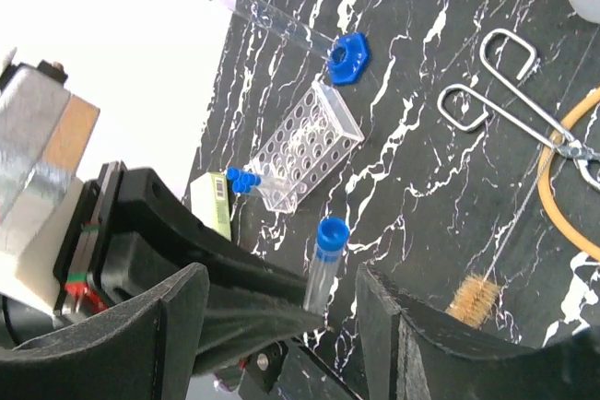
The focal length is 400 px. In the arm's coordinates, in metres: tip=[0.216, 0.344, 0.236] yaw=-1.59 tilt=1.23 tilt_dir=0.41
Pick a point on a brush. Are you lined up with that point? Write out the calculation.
Brush: at (471, 304)
Where the gripper would land, going straight down: (514, 279)
Error right in the image ≈ -0.026 m
Error up in the image ≈ -0.018 m
Image right, in the arm's axes = (cos(yaw), sin(yaw)) = (cos(-1.59), sin(-1.59)) = (-0.019, -1.000)
Image up, in the arm's axes = (-sin(yaw), cos(yaw)) = (1.000, -0.019)
Move = error right × image right + error up × image up = -0.026 × (-0.019, -1.000) + (-0.018) × (1.000, -0.019) = (-0.018, 0.026) m
New position = tip + move = (0.216, 0.344) + (-0.018, 0.026) = (0.198, 0.370) m
Length of the move = √((-0.018)² + 0.026²) = 0.032 m
Lined up (within 0.02 m)? 0.032 ≥ 0.02, so no
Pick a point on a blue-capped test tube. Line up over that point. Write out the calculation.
Blue-capped test tube: at (333, 234)
Where the gripper would land, going straight down: (514, 279)
Error right in the image ≈ 0.001 m
Error up in the image ≈ 0.017 m
Image right, in the arm's axes = (cos(yaw), sin(yaw)) = (cos(-1.59), sin(-1.59)) = (-0.019, -1.000)
Image up, in the arm's axes = (-sin(yaw), cos(yaw)) = (1.000, -0.019)
Move = error right × image right + error up × image up = 0.001 × (-0.019, -1.000) + 0.017 × (1.000, -0.019) = (0.017, -0.001) m
New position = tip + move = (0.216, 0.344) + (0.017, -0.001) = (0.233, 0.343) m
Length of the move = √(0.017² + (-0.001)²) = 0.017 m
Lined up already (within 0.02 m)? 0.017 < 0.02, so yes
